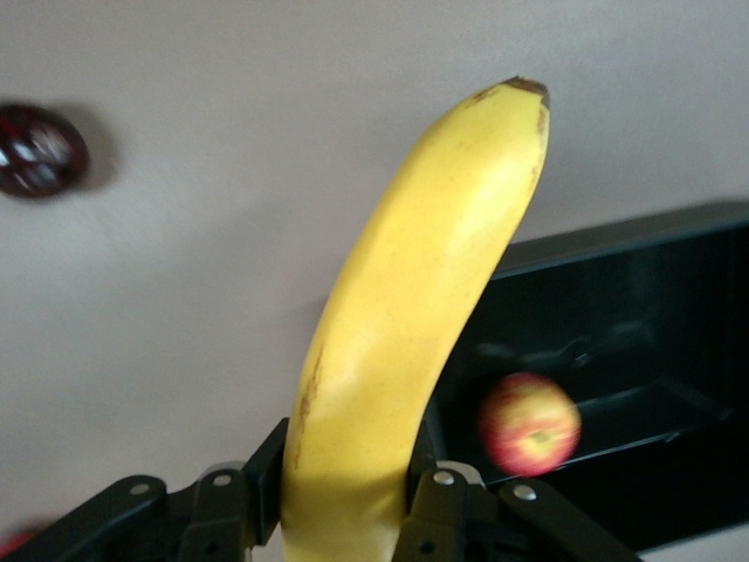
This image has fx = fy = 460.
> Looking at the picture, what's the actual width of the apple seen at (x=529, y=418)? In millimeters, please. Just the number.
77
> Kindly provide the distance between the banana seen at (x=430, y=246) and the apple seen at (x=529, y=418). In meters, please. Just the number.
0.269
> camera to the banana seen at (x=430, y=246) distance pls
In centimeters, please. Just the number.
11.0
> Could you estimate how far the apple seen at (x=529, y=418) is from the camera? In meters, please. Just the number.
0.336
